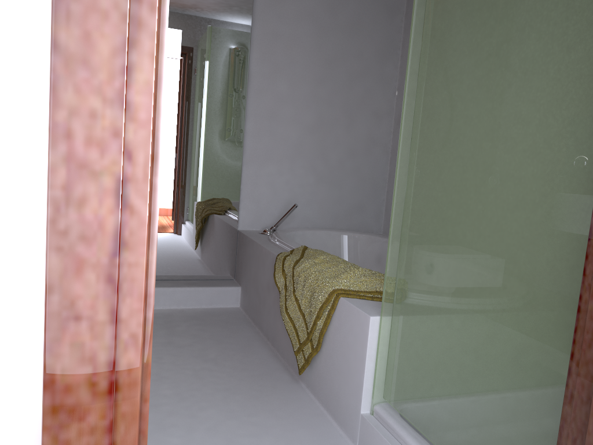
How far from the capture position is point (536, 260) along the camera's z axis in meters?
1.09

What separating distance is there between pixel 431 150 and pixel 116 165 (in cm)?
117

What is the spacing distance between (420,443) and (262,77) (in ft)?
7.80

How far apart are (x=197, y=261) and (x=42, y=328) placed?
2741 millimetres

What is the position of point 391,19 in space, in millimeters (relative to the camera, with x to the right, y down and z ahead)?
(632, -1352, 3429)

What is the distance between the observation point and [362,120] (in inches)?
136

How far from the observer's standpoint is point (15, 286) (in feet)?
1.53

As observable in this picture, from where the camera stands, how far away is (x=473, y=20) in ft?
4.28

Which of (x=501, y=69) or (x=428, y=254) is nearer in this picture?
(x=501, y=69)

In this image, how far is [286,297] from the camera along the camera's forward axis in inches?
86.8

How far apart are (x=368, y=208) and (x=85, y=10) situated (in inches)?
127

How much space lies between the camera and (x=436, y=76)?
1.45 m

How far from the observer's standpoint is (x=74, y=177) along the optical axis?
420mm

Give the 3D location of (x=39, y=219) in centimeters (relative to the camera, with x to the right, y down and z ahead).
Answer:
(-23, 0, 46)

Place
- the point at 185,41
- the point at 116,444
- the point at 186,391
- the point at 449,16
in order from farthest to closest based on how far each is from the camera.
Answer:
the point at 185,41, the point at 186,391, the point at 449,16, the point at 116,444

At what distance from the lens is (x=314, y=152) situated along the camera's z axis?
338 cm

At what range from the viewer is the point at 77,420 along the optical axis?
449mm

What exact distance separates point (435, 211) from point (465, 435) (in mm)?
581

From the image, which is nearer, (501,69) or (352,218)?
(501,69)

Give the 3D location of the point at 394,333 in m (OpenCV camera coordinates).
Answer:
(0.31, 0.35, 1.60)

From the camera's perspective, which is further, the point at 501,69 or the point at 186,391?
the point at 186,391

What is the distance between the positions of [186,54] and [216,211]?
0.95 meters

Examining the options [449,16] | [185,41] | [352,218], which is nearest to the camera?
[449,16]
